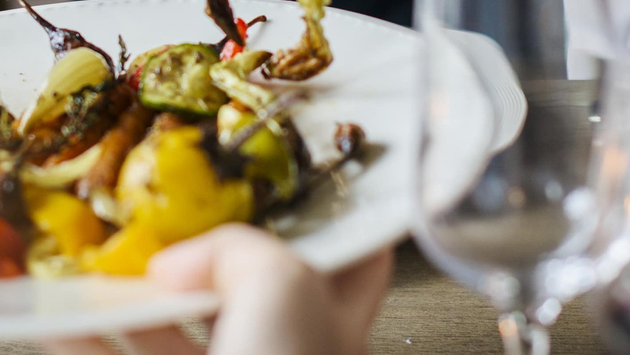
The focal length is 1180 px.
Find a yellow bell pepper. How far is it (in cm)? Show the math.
Location: (179, 187)
Edge pixels: (123, 167), (252, 214)
Size in pixels = √((252 - 123)² + (214 - 167)²) = 137 px
Physical size ≈ 4.6 cm
Distance from the camera = focal length · physical size / size in pixels = 1180 · 4.6 / 137 = 39.6 cm
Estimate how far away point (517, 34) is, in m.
0.341
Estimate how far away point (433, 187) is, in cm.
34.3
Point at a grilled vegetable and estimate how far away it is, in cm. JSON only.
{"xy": [313, 15], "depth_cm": 49.1}
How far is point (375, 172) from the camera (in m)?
0.424
